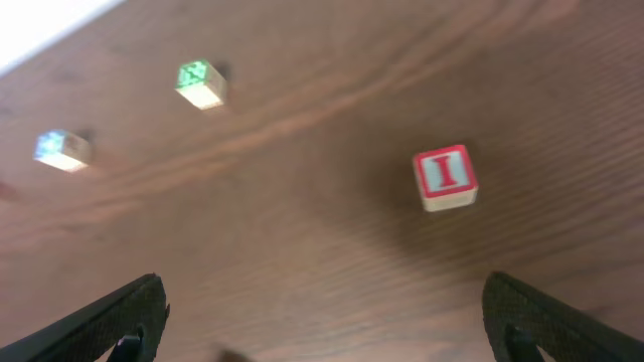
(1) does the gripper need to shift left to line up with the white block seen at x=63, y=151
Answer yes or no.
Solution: yes
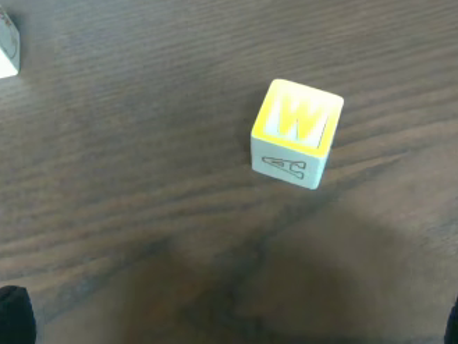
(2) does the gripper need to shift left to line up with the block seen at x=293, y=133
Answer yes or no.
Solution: no
